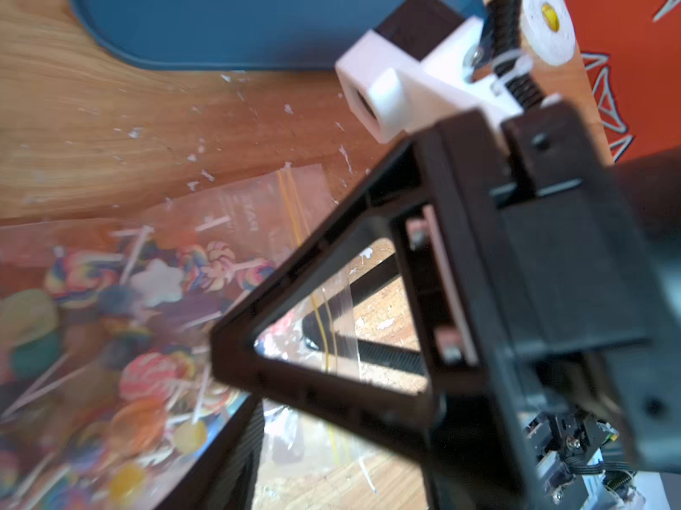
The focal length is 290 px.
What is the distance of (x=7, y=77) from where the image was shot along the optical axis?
0.484 feet

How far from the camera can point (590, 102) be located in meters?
0.442

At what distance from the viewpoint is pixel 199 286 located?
173 mm

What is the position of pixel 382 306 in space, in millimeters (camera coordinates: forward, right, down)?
(234, 34, 39)

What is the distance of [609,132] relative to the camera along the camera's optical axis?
0.483 metres

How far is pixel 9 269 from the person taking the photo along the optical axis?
13.8 centimetres

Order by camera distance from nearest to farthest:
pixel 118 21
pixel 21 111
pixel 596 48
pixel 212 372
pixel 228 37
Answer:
pixel 212 372 < pixel 21 111 < pixel 118 21 < pixel 228 37 < pixel 596 48

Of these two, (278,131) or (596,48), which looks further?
(596,48)

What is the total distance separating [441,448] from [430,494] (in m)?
0.016

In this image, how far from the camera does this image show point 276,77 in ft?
0.705

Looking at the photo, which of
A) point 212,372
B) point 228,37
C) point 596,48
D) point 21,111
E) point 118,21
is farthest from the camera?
point 596,48

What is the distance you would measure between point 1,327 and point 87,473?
74mm

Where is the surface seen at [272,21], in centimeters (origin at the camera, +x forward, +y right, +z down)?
(21.3, -5.2, -16.7)

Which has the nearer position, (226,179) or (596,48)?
(226,179)

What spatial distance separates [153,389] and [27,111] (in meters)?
0.155

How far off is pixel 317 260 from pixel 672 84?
2.206ft

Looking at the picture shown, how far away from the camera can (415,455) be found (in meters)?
0.076

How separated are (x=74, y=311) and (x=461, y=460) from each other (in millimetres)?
179

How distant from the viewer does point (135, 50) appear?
17.1 cm

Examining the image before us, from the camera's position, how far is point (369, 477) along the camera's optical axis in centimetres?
21.3

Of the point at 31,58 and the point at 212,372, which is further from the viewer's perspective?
the point at 31,58

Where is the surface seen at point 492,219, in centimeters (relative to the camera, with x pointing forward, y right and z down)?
(7.4, 3.9, -0.9)
